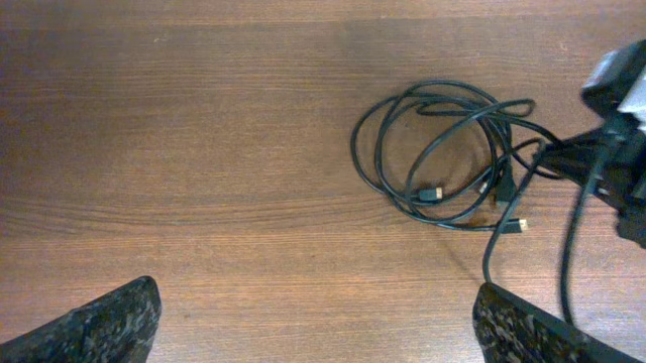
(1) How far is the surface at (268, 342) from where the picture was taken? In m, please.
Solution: approx. 0.340 m
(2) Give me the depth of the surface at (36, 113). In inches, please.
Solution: approx. 16.1 in
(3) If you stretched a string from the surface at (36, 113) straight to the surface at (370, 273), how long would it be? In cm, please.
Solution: approx. 45.5 cm
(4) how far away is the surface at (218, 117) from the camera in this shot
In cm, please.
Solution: approx. 40.6 cm
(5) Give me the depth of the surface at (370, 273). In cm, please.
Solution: approx. 35.7 cm
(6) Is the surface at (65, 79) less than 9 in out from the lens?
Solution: nope
